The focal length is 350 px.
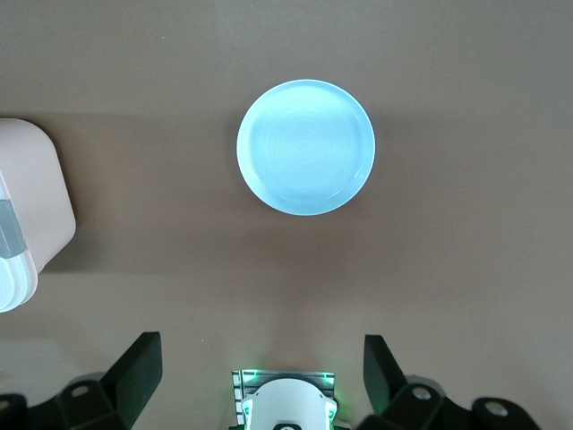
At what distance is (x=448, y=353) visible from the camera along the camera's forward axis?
2.059 feet

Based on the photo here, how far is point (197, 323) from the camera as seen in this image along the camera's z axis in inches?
24.35

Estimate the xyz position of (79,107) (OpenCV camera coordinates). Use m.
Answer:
(-0.284, -0.148, 0.466)

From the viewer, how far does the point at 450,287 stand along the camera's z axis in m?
0.567

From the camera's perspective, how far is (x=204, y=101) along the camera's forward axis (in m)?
0.458

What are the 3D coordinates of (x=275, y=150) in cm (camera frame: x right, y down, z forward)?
(-1.9, -9.0, 47.9)

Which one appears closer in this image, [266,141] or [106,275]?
[266,141]

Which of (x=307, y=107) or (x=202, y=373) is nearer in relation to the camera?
(x=307, y=107)

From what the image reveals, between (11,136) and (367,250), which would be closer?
(11,136)

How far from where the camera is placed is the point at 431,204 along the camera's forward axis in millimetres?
507

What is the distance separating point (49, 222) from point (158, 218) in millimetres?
139

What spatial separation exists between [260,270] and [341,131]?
0.837ft

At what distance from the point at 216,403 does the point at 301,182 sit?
51.0cm

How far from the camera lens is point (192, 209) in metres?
0.524

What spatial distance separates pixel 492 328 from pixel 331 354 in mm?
286

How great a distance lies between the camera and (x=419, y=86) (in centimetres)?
44.1

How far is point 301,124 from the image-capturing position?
463 mm

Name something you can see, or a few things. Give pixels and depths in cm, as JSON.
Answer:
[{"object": "light blue plate", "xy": [305, 148], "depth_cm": 47.6}]
